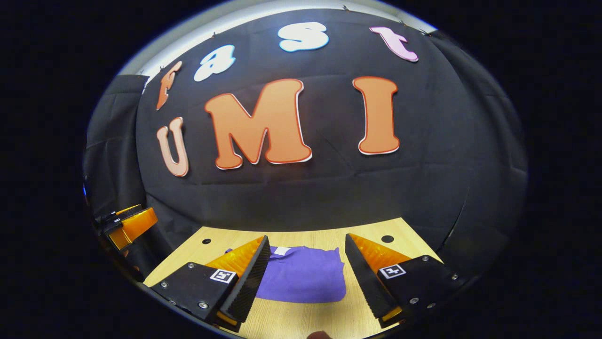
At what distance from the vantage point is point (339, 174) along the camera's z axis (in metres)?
0.503

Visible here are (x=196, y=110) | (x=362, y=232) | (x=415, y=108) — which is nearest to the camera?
(x=415, y=108)

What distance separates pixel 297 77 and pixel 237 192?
51.4cm

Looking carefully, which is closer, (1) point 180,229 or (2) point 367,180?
(2) point 367,180

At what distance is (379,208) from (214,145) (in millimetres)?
714

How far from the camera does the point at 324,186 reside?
0.528m

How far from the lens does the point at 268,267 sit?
42.5 cm

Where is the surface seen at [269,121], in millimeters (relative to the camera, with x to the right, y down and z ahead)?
(-100, -182, 428)

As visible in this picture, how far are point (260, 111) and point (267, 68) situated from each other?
0.570 feet

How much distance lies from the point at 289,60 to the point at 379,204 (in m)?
0.689

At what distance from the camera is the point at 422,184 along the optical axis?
501 millimetres

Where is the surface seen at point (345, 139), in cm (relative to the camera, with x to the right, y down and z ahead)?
(13.2, -12.2, 44.5)

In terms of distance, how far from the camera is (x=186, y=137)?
18.34 inches

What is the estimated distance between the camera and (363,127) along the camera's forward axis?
0.423 m

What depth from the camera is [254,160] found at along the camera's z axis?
0.487m

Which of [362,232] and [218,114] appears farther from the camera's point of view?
[362,232]

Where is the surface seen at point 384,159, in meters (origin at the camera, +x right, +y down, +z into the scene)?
(0.280, -0.060, 0.468)

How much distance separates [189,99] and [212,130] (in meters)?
0.219

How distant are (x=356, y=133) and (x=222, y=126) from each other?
1.450 feet

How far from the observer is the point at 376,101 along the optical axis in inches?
14.92

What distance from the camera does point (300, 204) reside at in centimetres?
57.0

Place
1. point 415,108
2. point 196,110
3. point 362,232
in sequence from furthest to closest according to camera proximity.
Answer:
point 362,232, point 196,110, point 415,108

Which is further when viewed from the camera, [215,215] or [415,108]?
[215,215]
